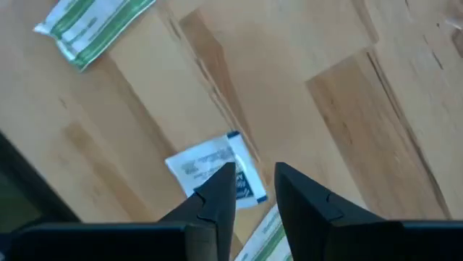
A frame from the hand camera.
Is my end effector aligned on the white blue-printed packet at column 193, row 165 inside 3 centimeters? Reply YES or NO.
NO.

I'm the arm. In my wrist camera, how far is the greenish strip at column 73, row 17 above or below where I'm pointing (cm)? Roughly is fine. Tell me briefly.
7 centimeters up relative to the gripper axis.

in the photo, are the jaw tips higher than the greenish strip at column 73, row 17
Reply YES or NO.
NO.

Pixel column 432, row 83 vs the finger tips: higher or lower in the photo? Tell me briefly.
In the photo, pixel column 432, row 83 appears higher than the finger tips.

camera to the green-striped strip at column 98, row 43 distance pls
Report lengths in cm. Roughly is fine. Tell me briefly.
14 centimeters or so.

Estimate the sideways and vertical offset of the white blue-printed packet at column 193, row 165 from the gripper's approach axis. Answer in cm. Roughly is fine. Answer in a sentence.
It's 4 centimeters left and 2 centimeters down.

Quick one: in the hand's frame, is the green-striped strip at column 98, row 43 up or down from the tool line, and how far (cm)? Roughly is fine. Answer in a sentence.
Shift 6 centimeters up.

